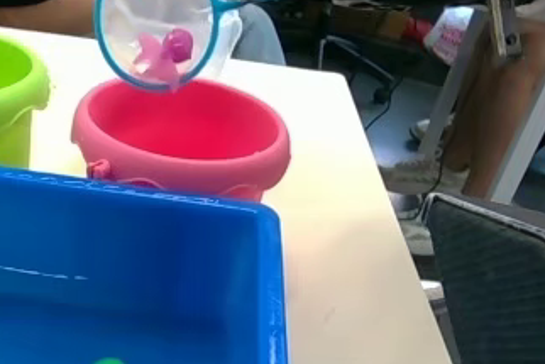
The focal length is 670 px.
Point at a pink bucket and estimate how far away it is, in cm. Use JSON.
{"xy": [209, 139], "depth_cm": 38.8}
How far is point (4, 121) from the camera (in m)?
0.349
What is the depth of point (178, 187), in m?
0.306
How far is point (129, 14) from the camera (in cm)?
39.2
